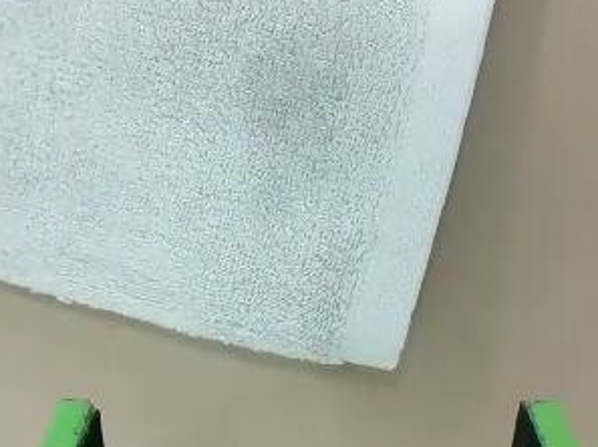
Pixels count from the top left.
### Tell me the distance from the viewpoint to the spot at pixel column 170, row 214. Use m.
0.239

### How much distance lies between the spot at pixel column 170, row 214 and the spot at pixel column 25, row 421, point to point? Use m.
0.108

### Guess how far the spot at pixel column 506, row 323 is from the lens. Use m.
0.238

### what's the real distance the spot at pixel column 210, row 383 to the spot at pixel column 536, row 39
Use m.
0.160

### The spot at pixel column 25, row 421 is how far from the camera? Use m.
0.267

### what is distance of the spot at pixel column 363, row 9 to the camera
Use m.
0.217

